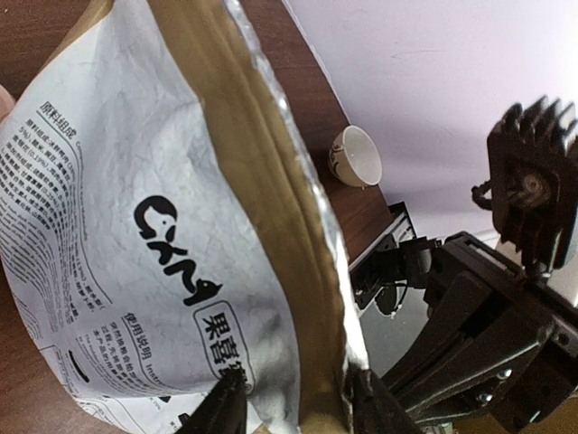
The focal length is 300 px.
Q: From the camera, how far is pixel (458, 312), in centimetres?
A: It's 10.8 cm away.
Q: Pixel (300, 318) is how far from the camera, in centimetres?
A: Close to 9.0 cm.
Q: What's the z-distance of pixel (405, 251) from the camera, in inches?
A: 19.5 in from the camera.
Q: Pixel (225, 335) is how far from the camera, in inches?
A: Its depth is about 3.7 in.
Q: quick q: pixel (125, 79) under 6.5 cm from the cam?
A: No.
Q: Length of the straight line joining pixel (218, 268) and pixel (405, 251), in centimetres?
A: Approximately 45.6 cm.
